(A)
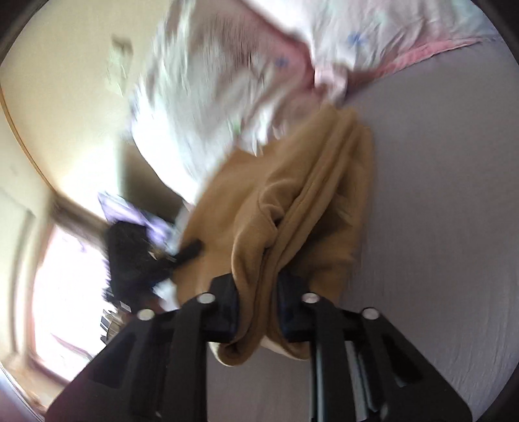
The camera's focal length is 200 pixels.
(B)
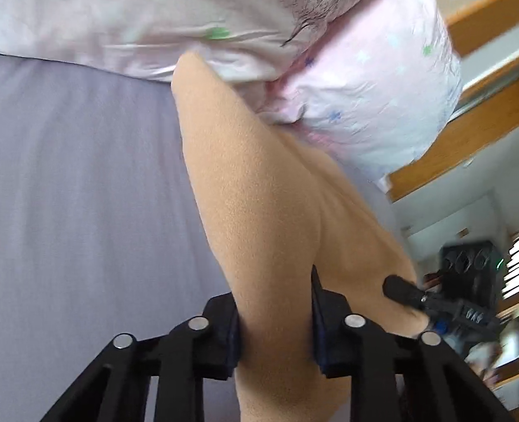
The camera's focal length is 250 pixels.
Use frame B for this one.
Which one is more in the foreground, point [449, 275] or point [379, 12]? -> Point [449, 275] sits closer.
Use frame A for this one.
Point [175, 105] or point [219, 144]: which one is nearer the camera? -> That's point [175, 105].
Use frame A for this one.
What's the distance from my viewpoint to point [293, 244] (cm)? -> 10.8 cm or so.
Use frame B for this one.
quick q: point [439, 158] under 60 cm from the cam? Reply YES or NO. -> NO
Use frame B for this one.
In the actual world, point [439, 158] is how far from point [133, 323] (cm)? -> I get 194.1 cm.
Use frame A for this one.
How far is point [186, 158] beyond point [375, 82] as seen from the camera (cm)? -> Roughly 25.1 cm.
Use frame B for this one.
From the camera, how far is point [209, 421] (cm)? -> 10.8 cm or so.
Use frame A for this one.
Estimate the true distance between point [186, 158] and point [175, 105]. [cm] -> 14.7 cm or so.
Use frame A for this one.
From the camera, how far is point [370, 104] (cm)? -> Its depth is about 19.4 cm.
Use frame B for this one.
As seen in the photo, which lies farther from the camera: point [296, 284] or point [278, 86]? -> Point [278, 86] is deeper.
